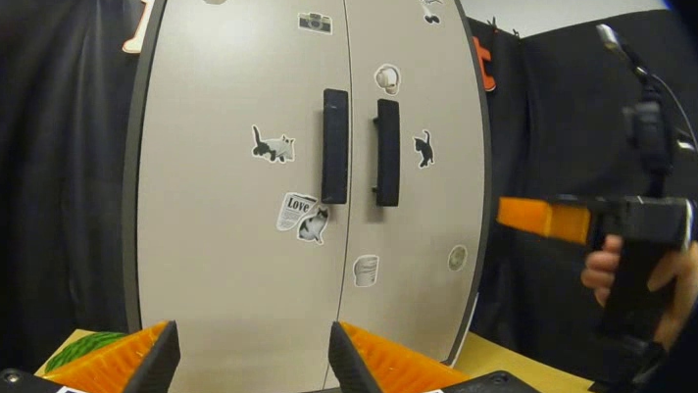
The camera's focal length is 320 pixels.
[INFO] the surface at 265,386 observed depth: 33.9 centimetres
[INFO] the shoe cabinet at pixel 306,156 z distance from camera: 34.3 centimetres
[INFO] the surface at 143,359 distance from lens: 8.7 centimetres
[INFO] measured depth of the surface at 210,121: 29.8 centimetres
